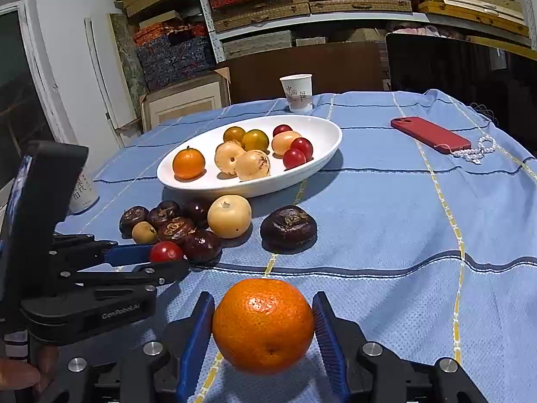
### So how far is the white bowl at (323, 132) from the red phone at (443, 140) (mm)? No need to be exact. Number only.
190

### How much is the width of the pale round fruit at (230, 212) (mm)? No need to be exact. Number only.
40

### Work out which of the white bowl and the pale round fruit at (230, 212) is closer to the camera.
pale round fruit

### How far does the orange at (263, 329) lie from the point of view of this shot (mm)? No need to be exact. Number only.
100

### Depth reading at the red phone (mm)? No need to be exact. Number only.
318

